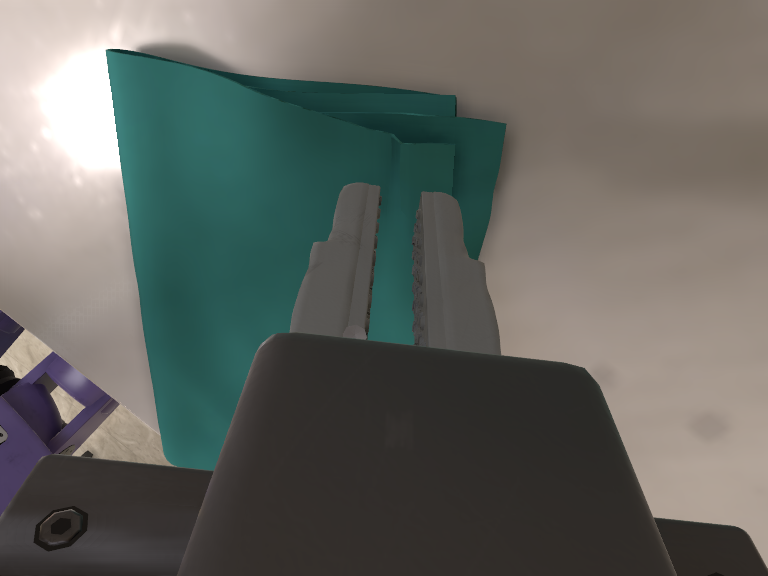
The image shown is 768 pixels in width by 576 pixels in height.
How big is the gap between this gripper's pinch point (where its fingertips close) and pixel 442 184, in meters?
0.044

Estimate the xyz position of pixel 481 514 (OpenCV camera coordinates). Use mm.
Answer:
(6, 15, 37)

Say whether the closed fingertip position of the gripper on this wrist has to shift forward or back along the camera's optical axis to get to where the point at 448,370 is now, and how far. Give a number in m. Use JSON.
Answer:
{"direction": "back", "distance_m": 0.118}

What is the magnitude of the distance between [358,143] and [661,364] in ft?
0.462

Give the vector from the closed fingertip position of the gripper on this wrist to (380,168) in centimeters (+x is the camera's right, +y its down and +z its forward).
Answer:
(-0.5, -2.2, 4.3)

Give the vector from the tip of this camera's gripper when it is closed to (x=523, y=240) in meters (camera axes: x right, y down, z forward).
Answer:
(0.048, 0.004, 0.044)

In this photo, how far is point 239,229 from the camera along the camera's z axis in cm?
24.7

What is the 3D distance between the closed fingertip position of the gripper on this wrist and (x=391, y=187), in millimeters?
46

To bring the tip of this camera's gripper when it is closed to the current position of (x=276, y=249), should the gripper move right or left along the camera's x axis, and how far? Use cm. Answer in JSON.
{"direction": "left", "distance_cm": 5.1}

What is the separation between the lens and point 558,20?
17.8 centimetres

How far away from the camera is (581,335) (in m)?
0.220

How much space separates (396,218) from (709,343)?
0.123 meters

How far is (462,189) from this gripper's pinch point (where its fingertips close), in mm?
49

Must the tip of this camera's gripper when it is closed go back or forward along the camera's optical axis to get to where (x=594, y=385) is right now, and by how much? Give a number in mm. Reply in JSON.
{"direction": "back", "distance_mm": 117}

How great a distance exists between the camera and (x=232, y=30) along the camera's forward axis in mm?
215

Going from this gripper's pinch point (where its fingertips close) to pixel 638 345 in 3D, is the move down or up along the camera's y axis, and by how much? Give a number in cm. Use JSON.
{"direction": "down", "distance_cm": 4.4}

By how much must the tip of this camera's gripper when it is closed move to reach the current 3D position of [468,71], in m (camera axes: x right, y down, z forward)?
(0.025, -0.052, 0.026)

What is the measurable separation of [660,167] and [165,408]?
0.847ft

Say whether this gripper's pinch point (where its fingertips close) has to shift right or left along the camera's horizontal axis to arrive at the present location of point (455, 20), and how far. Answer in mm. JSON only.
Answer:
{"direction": "right", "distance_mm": 20}

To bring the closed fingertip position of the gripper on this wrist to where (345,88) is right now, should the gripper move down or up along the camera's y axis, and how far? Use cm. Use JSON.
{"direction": "up", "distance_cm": 5.2}
